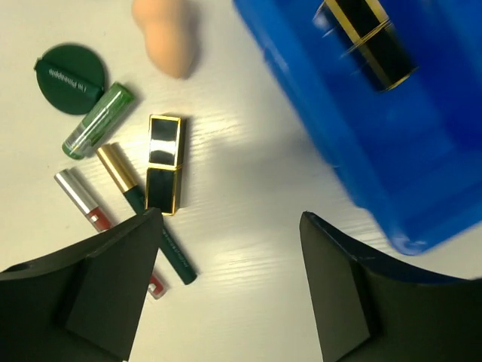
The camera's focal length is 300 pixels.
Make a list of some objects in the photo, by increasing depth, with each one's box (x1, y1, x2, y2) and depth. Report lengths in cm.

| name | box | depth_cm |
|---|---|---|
| black gold lipstick tube | [318, 0, 416, 90] | 18.7 |
| beige makeup sponge | [144, 21, 194, 78] | 19.2 |
| black gold lipstick tube | [145, 115, 188, 216] | 21.1 |
| green cylindrical tube | [63, 82, 135, 160] | 21.7 |
| blue plastic bin | [234, 0, 482, 255] | 22.2 |
| dark green makeup pencil | [96, 144, 197, 284] | 22.9 |
| red lip gloss tube | [54, 170, 112, 232] | 23.6 |
| green cylindrical tube | [160, 225, 197, 285] | 24.0 |
| red lip gloss tube | [148, 274, 166, 299] | 25.1 |

